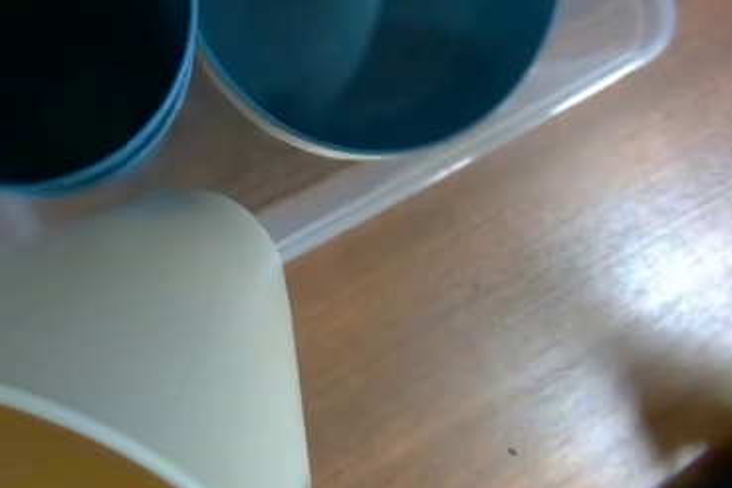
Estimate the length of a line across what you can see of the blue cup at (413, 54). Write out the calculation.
Actual size ≈ 15.7 cm
Edges: (205, 54), (536, 54)
Apparent size = 536 - 205 = 331 px
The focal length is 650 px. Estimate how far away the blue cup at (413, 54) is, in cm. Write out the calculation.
Distance = focal length × actual size / apparent size = 650 × 15.7 / 331 = 30.8 cm
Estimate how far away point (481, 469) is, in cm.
41.8
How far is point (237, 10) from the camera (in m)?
0.319
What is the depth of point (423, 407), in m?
0.403
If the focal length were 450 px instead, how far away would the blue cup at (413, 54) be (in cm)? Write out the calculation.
Distance = focal length × actual size / apparent size = 450 × 15.7 / 331 = 21.3 cm
